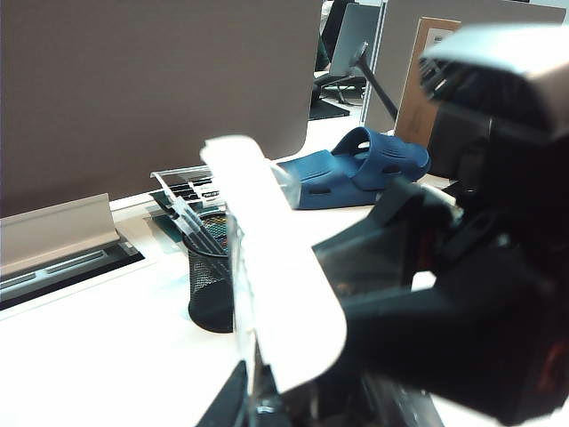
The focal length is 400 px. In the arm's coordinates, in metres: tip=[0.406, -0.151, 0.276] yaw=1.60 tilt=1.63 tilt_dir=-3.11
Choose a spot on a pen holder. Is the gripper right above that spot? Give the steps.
Pen holder: pixel (210, 307)
Going straight down, the gripper lands at: (252, 376)
Error right in the picture ≈ -0.083 m
Error up in the picture ≈ 0.290 m
Picture right, in the arm's axes = (cos(yaw), sin(yaw)) = (cos(1.60), sin(1.60)) = (-0.029, 1.000)
Picture up, in the arm's axes = (-sin(yaw), cos(yaw)) = (-1.000, -0.029)
Move = error right × picture right + error up × picture up = -0.083 × (-0.029, 1.000) + 0.290 × (-1.000, -0.029) = (-0.288, -0.091) m
New position = tip + move = (0.406, -0.151) + (-0.288, -0.091) = (0.118, -0.242) m
Length of the move = √((-0.288)² + (-0.091)²) = 0.302 m
Lined up (within 0.02 m)? 0.302 ≥ 0.02, so no
